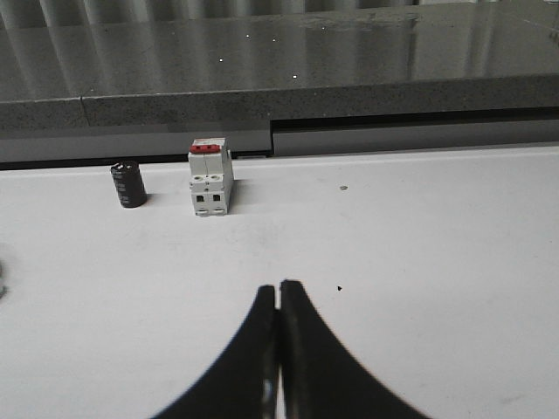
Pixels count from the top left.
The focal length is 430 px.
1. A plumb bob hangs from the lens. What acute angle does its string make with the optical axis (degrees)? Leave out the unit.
58
